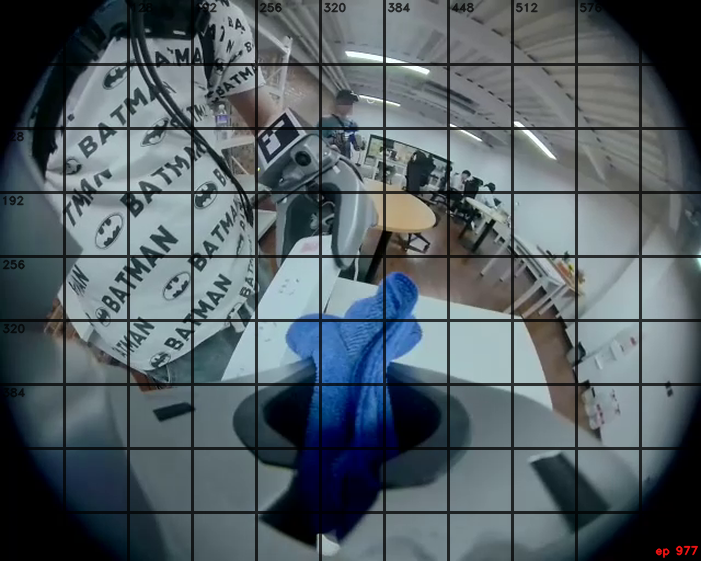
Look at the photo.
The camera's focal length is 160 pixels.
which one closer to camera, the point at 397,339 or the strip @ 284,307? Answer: the point at 397,339
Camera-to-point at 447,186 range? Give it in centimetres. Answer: 378.5 centimetres
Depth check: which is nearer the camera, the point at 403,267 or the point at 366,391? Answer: the point at 366,391
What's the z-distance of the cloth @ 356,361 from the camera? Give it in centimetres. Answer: 8.8 centimetres
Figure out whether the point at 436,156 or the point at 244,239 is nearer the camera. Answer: the point at 244,239
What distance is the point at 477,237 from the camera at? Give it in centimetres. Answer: 336.1 centimetres
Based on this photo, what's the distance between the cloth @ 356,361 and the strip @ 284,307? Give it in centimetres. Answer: 7.3 centimetres
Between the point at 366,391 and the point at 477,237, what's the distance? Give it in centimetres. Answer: 457.3 centimetres
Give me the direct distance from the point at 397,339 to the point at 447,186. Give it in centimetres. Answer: 516.4 centimetres
